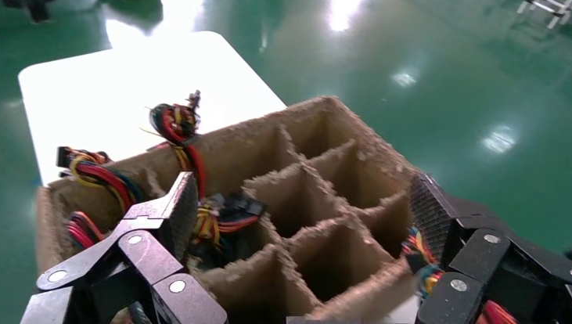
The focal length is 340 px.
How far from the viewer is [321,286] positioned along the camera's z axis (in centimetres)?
48.6

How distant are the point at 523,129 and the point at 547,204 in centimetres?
59.5

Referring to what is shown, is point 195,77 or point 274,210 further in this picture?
point 195,77

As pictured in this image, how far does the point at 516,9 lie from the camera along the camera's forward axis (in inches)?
135.39

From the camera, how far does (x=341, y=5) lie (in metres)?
3.012

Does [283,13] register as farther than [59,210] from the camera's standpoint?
Yes

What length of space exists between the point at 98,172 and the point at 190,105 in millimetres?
130

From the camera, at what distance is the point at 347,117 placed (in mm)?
498

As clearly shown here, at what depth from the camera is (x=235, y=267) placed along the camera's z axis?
34.8cm

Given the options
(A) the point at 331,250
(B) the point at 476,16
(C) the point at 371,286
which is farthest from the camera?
(B) the point at 476,16

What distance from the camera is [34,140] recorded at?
0.750 m

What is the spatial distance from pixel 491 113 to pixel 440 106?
13.73 inches

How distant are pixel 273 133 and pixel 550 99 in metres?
2.763

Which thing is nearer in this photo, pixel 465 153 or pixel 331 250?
pixel 331 250

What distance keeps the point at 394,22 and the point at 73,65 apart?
105.48 inches

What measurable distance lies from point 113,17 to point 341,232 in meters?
2.702

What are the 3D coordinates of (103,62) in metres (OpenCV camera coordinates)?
(-0.526, -0.287, 0.968)

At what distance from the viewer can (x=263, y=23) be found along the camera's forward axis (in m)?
2.668

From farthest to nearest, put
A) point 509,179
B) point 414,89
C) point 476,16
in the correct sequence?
point 476,16 → point 414,89 → point 509,179

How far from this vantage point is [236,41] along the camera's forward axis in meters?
2.460

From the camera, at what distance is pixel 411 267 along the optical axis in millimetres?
317

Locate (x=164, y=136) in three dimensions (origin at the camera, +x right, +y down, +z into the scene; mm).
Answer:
(-141, -30, 394)

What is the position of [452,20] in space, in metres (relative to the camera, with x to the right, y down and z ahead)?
(1.502, -1.275, 3.098)
